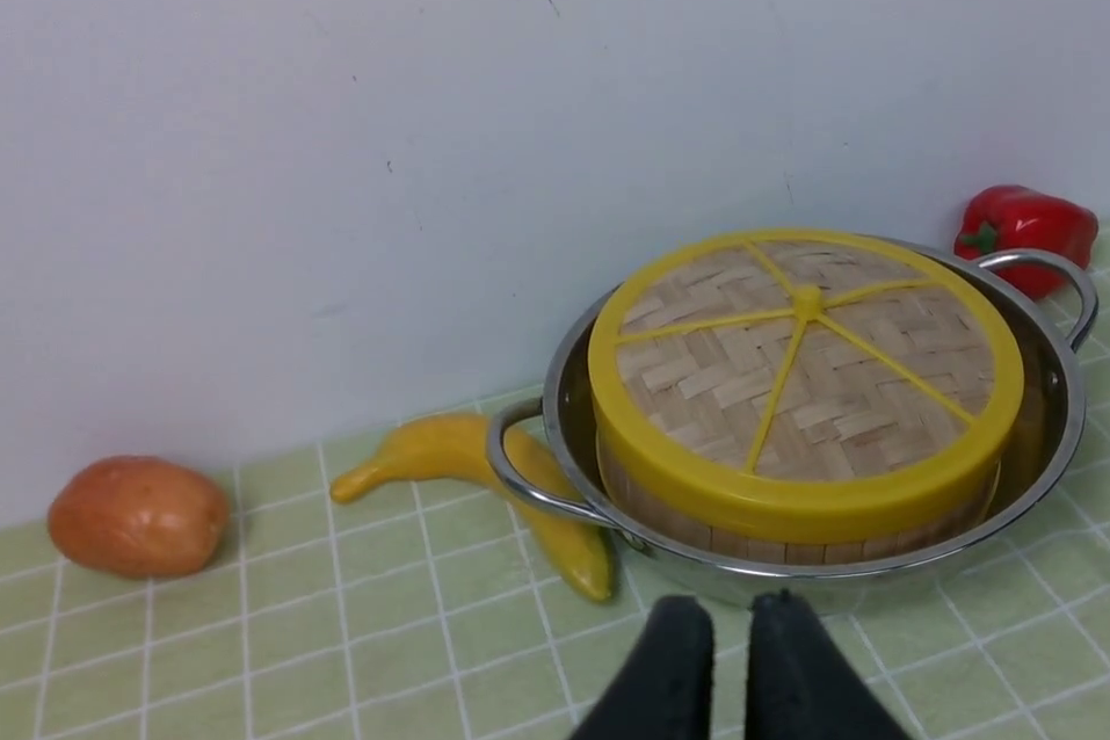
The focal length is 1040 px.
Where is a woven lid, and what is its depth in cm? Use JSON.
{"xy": [807, 361], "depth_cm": 50.3}
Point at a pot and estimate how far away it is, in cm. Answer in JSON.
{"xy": [730, 578], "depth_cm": 47.4}
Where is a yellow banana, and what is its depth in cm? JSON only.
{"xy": [430, 448], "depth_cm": 59.0}
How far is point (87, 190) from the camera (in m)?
0.503
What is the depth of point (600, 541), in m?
0.531
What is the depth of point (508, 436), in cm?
54.8
